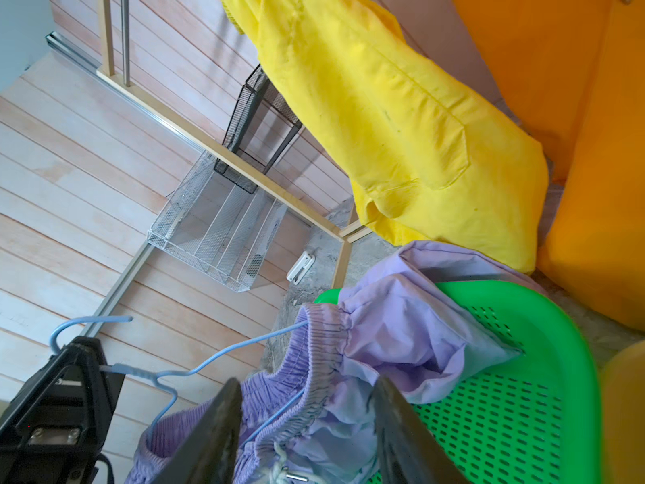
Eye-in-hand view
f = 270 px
How far do the fingertips need to slide left or right to match up with the lilac shorts at pixel (399, 318)?
A: right by 3 inches
B: left by 3 inches
=> A: right by 3 inches
Determine the left-right offset of the green basket at pixel (565, 335) from the fingertips.
A: left by 6 inches
B: right by 6 inches
=> B: right by 6 inches
Give the depth of the lilac shorts at pixel (399, 318) relative to the camera.
A: 10 inches
B: 5 inches
=> A: 10 inches
How far past the fingertips, in the pointing direction, is the green basket at pixel (565, 335)?
A: 3 inches
B: 2 inches
=> A: 3 inches
